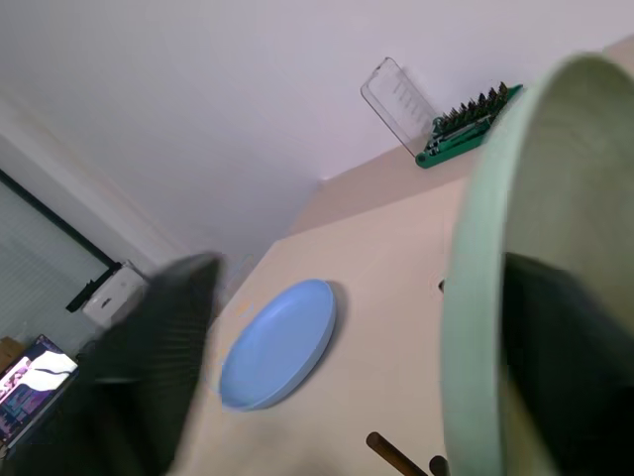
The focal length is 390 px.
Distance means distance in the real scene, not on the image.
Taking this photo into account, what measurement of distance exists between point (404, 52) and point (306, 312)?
44.9 cm

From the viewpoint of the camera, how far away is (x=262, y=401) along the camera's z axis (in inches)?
16.37

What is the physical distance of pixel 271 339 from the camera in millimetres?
532

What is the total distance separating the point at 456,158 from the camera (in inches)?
22.05

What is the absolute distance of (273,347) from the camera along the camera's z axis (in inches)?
20.20

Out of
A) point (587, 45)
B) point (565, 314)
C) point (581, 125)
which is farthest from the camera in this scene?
point (587, 45)

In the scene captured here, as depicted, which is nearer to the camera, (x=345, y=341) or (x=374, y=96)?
(x=345, y=341)

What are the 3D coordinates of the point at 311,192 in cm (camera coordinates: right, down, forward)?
(-0.1, -11.6, 99.0)

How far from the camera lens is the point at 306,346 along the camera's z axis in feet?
1.501

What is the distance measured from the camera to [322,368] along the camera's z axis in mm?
419

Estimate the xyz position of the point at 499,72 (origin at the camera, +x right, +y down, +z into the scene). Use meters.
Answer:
(0.284, -0.251, 0.586)

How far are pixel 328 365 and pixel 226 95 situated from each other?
0.677m

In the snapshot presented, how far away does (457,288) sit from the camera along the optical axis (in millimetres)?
78

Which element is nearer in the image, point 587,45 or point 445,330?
point 445,330

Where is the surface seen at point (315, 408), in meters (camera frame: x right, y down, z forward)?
(0.003, 0.166, 0.382)

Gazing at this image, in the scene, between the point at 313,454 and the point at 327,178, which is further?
the point at 327,178

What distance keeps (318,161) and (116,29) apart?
1.782 feet

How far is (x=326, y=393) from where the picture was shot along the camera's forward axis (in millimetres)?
386

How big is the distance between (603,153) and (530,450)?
12.1 cm

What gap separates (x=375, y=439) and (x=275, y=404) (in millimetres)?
285

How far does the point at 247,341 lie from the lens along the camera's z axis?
0.555 m

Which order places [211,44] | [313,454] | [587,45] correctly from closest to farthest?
[313,454] → [587,45] → [211,44]
